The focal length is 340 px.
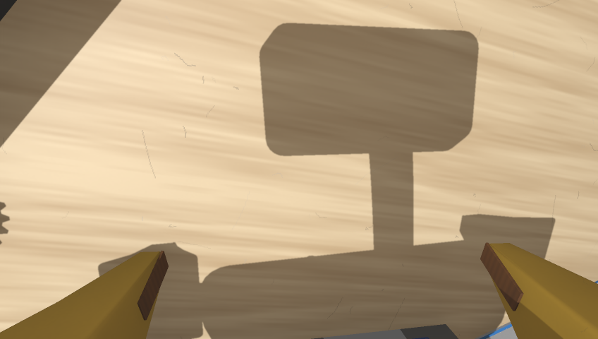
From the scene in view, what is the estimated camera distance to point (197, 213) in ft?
0.390

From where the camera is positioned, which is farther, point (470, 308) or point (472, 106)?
point (470, 308)

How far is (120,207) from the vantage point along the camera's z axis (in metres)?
0.113

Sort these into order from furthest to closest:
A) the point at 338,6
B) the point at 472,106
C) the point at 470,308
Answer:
the point at 470,308 → the point at 472,106 → the point at 338,6

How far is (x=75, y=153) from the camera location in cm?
10.5

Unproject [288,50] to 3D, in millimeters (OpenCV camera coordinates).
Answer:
(-3, -38, 110)

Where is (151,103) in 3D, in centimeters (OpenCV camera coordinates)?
(-4.6, -2.0, 10.6)

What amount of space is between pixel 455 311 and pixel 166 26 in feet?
0.541

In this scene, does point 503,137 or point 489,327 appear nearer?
point 503,137

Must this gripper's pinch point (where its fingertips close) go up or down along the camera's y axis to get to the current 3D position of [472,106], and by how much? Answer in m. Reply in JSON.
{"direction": "up", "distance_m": 0.052}

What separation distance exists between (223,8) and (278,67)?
2.4 centimetres

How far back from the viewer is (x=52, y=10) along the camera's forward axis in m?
0.094

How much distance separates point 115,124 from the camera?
0.105 metres

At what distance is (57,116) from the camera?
0.333 ft

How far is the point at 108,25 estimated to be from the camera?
9.8 cm

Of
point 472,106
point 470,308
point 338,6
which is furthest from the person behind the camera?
point 470,308

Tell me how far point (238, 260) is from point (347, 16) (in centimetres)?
9.3

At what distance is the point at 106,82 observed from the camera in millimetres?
102

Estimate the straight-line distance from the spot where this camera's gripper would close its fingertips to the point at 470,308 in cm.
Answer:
9.2

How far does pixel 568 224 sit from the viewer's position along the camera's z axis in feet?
0.519

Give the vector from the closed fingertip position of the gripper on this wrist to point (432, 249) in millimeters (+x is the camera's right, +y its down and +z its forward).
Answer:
(48, 6, 31)

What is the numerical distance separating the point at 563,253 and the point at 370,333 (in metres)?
0.100

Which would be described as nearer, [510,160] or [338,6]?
[338,6]

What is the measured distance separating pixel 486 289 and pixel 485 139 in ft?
0.236

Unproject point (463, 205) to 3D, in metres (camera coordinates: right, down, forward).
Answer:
(0.068, 0.015, 0.142)

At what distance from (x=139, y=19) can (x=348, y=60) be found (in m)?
0.065
